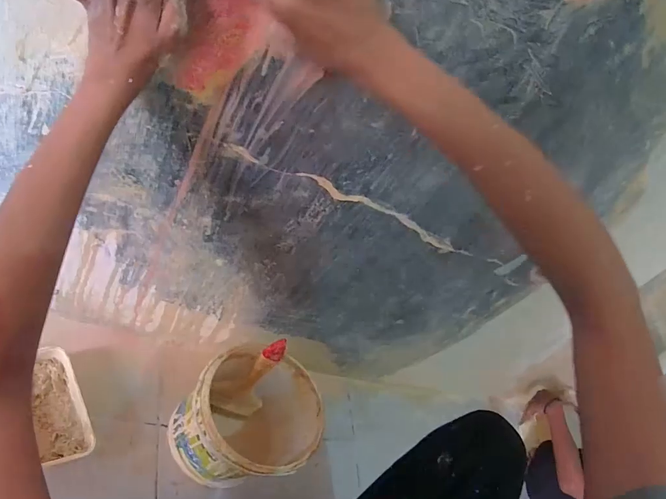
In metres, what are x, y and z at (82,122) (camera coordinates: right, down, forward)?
(-0.159, -0.089, 0.219)

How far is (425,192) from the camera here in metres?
0.479

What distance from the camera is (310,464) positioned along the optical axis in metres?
0.655

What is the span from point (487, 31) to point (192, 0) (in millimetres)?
265

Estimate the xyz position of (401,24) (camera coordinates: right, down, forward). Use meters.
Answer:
(0.070, -0.198, 0.315)

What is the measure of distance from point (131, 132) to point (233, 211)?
5.96 inches

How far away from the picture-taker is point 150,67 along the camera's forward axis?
0.872 feet

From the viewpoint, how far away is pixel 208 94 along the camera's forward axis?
0.341 m

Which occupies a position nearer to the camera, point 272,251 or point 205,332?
point 272,251

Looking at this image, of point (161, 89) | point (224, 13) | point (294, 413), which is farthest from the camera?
point (294, 413)

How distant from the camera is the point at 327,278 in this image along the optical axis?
0.573 m

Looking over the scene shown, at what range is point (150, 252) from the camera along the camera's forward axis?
0.478 m

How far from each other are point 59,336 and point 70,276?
178 millimetres

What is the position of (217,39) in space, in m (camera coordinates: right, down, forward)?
(-0.089, -0.184, 0.303)

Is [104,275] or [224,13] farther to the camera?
[104,275]

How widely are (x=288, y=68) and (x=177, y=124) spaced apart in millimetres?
121

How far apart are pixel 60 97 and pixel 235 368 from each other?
0.439 m

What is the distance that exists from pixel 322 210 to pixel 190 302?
0.254 m

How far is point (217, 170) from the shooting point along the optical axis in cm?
40.7

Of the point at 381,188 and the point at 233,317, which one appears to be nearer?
the point at 381,188

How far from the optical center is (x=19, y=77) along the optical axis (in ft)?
0.879

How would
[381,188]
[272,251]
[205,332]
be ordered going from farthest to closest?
1. [205,332]
2. [272,251]
3. [381,188]

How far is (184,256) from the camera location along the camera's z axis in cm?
49.6
